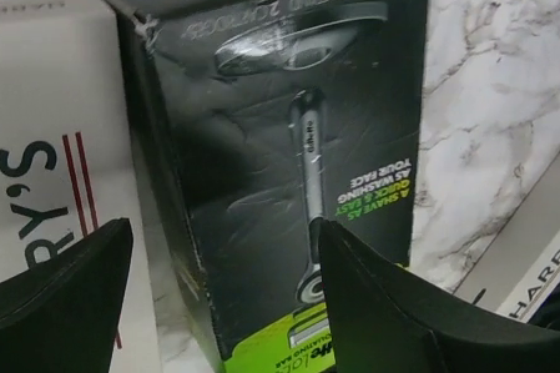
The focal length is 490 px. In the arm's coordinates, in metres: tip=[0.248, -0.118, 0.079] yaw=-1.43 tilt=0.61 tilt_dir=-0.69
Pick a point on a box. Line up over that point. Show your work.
Box: pixel (13, 82)
Spot straight below the gripper: (207, 210)
Error right in the image ≈ -0.048 m
Error up in the image ≈ 0.044 m
Image right, in the arm's axes = (cos(yaw), sin(yaw)) = (cos(-1.43), sin(-1.43)) = (0.140, -0.990)
Image up, in the arm's axes = (-sin(yaw), cos(yaw)) = (0.990, 0.140)
Move = error right × image right + error up × image up = -0.048 × (0.140, -0.990) + 0.044 × (0.990, 0.140) = (0.037, 0.054) m
Goal = tip + move = (0.248, -0.118) + (0.037, 0.054) = (0.285, -0.064) m
Distance to move = √(0.037² + 0.054²) = 0.065 m
Already lined up (within 0.02 m)? 0.065 ≥ 0.02, so no
